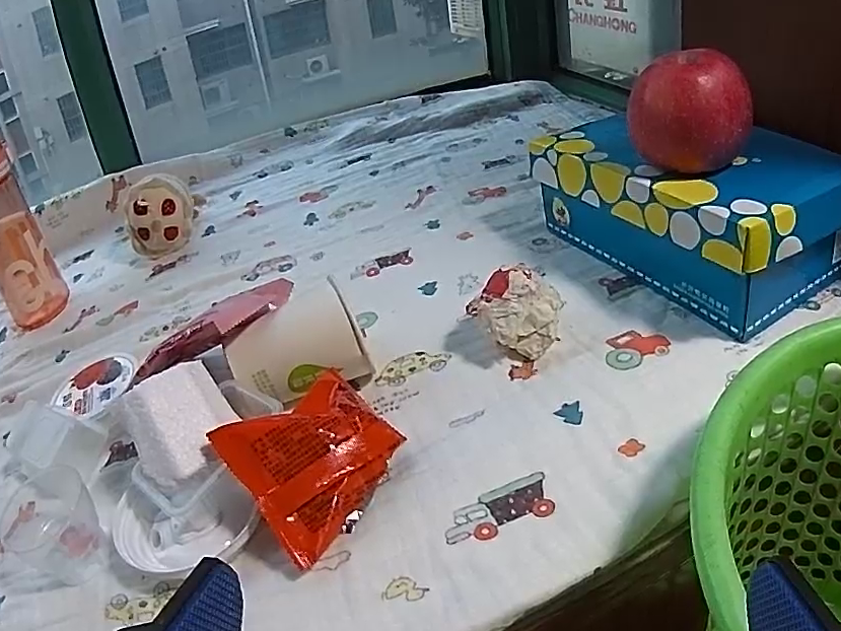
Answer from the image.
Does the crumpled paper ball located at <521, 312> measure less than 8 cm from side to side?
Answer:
yes
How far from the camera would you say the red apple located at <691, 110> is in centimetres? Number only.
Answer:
34.7
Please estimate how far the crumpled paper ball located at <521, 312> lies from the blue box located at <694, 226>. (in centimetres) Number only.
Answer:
12.0
